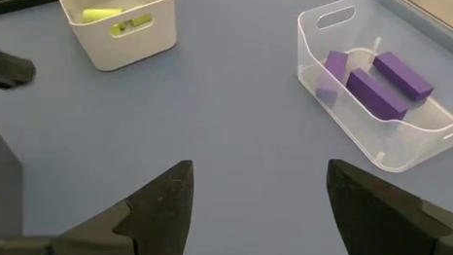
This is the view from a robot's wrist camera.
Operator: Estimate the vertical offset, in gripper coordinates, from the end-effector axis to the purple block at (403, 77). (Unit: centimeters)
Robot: The gripper should go 2.9 cm down.
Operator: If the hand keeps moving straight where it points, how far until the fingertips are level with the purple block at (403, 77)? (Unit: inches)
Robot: It's 10.6 in.
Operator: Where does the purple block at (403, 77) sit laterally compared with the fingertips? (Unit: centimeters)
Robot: About 19.7 cm right, I think.
